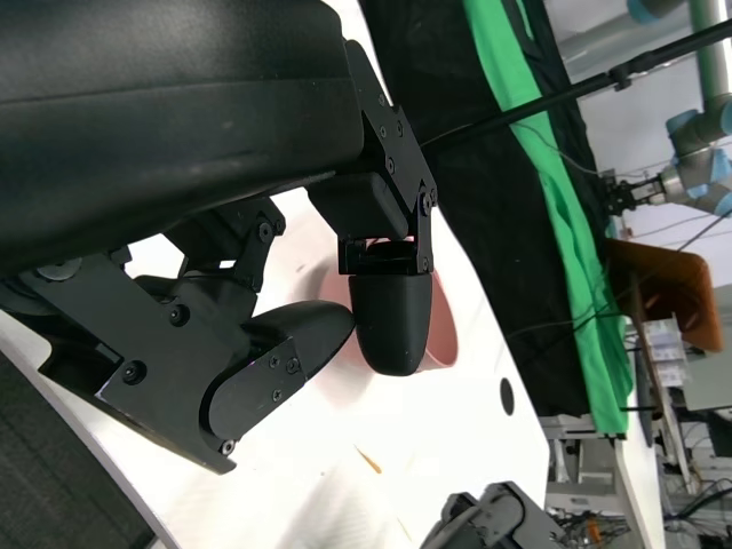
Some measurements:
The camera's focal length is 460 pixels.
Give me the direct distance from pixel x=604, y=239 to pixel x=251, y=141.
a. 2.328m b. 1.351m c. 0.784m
b. 1.351m
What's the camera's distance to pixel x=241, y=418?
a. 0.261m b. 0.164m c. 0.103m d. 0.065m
c. 0.103m
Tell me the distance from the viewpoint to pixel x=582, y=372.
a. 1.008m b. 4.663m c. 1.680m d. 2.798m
a. 1.008m
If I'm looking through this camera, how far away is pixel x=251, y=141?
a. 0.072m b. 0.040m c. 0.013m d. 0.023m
a. 0.072m
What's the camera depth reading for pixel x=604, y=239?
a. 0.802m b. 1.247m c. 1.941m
b. 1.247m
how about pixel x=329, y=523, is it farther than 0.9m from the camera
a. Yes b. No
b. No
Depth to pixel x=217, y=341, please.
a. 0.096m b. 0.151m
a. 0.096m
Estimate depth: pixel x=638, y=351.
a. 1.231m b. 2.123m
a. 1.231m
